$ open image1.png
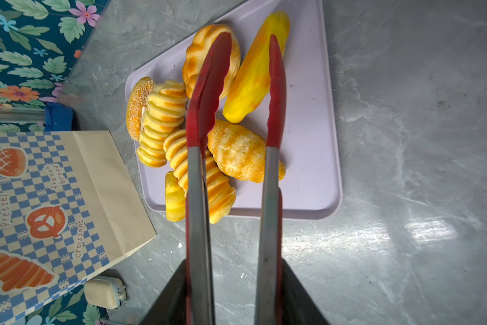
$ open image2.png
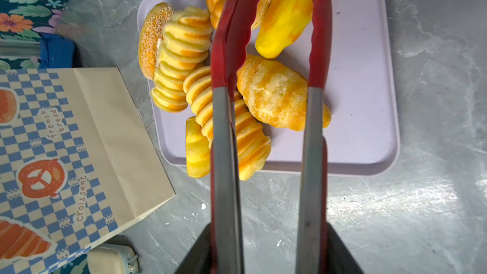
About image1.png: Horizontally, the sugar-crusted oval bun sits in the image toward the left.
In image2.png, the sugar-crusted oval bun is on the left.
